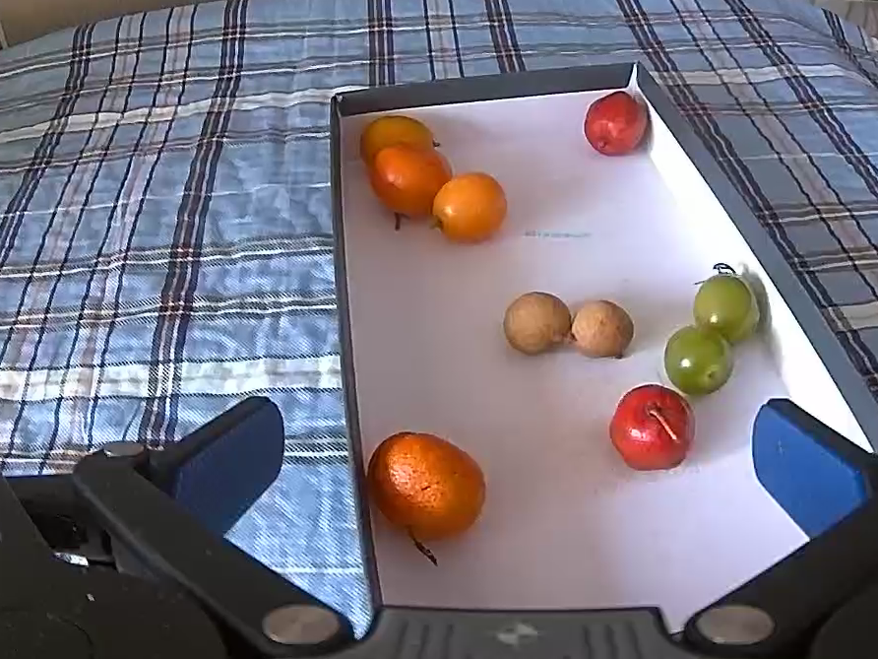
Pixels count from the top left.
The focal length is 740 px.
The orange @ (470, 205) is approximately 0.03 m in width.
Seen from the camera, the blue plaid cloth @ (97, 253) lies at a depth of 0.34 m.
The orange @ (470, 205) appears at a camera distance of 0.33 m.
